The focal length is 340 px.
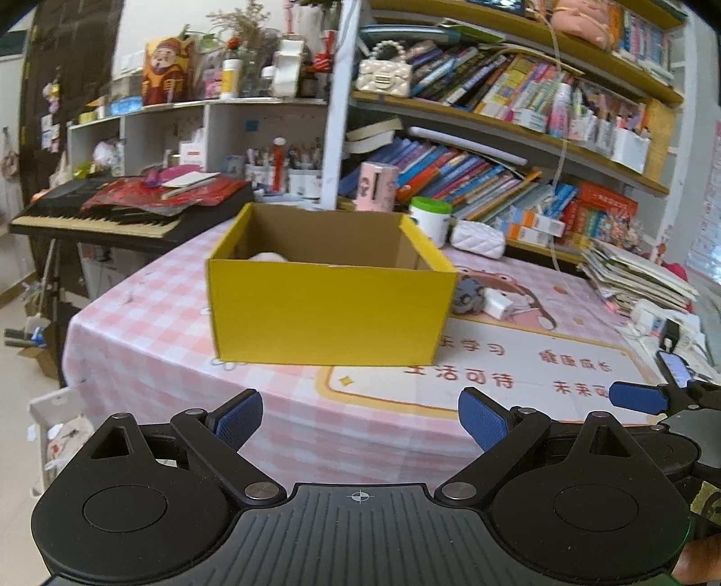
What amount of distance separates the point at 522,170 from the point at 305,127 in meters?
0.69

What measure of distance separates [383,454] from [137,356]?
0.30 metres

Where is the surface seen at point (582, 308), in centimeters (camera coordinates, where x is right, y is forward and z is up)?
(46.0, 59.4, 0.5)

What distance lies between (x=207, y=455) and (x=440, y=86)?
888 millimetres

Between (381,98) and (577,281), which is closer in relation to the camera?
(381,98)

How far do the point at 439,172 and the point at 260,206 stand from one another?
21.15 inches

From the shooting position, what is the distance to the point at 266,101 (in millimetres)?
757

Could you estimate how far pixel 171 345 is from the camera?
345 mm

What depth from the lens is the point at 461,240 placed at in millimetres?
736

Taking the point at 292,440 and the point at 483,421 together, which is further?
the point at 292,440

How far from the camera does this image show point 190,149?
2.906 ft

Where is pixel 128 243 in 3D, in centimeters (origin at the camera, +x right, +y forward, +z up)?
(-52.8, 61.4, 15.3)

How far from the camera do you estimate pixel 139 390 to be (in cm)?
36.3

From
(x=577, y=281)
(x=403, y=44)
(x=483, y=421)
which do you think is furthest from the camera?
(x=577, y=281)

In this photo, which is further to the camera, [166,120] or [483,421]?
[166,120]

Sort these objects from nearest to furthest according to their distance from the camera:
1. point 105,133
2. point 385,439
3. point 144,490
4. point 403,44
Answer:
point 144,490, point 385,439, point 403,44, point 105,133

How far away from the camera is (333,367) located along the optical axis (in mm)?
360

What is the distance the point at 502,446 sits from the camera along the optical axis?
75 millimetres

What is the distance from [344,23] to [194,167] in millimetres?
596

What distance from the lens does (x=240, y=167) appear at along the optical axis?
3.186ft

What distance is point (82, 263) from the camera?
115.2cm

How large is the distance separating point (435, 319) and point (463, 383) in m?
0.08

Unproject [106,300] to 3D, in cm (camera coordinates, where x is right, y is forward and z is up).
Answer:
(-38.0, 39.4, 1.5)
